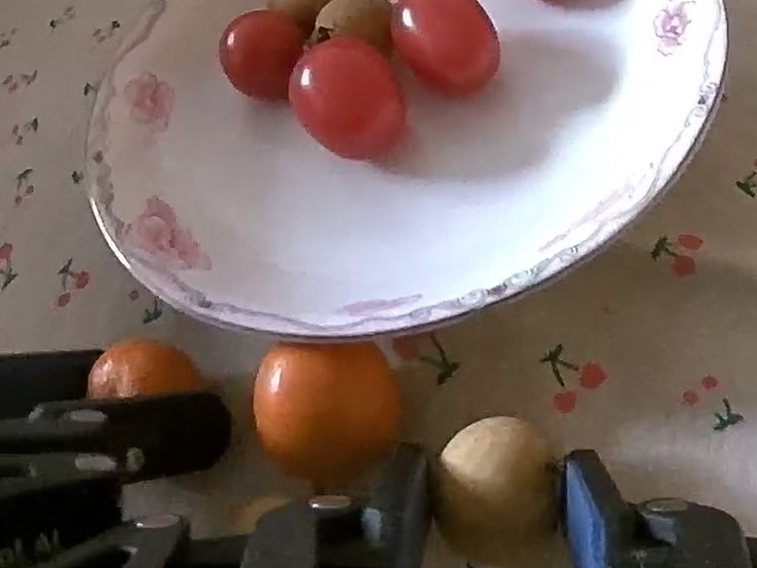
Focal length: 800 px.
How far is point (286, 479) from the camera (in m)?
0.19
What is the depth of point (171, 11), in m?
0.24
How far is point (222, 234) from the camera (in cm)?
21.4
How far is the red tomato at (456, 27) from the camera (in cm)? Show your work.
Actual span ≈ 2.7 cm
Endpoints: (409, 67), (482, 6)
Span in pixels = √((482 − 409)² + (67 − 6)²) = 95 px
Distance = focal length × actual span / span in pixels = 800 × 2.7 / 95 = 22.7 cm
